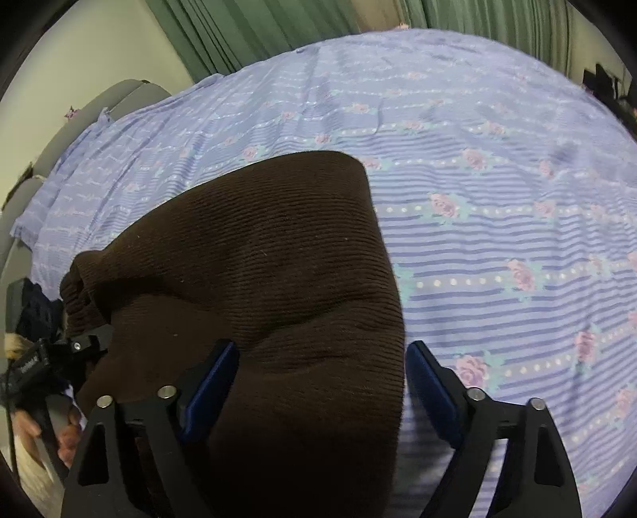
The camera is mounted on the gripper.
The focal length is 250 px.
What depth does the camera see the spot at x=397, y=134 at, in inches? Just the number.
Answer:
7.1
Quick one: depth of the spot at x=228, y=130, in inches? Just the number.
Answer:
11.2
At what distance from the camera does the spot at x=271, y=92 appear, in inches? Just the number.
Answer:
12.7
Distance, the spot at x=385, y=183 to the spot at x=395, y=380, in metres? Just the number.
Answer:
0.126
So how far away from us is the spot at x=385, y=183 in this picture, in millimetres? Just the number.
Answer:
158
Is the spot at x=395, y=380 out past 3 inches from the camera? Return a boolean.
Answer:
True
